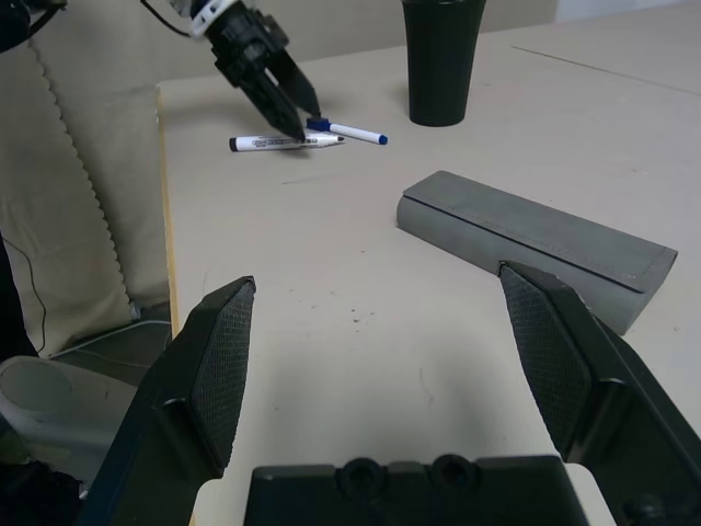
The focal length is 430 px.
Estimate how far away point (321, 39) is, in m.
0.993
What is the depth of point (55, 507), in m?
0.345
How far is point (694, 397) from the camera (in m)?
0.187
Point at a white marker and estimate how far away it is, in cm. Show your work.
Pixel: (261, 143)
Edges: (230, 145), (343, 138)
Size in the image = sqrt((343 - 230)^2 + (145 - 138)^2) = 113 px
True size: about 10.8 cm
Distance from the camera = focal length * true size / size in the image = 430 * 10.8 / 113 = 41.1 cm
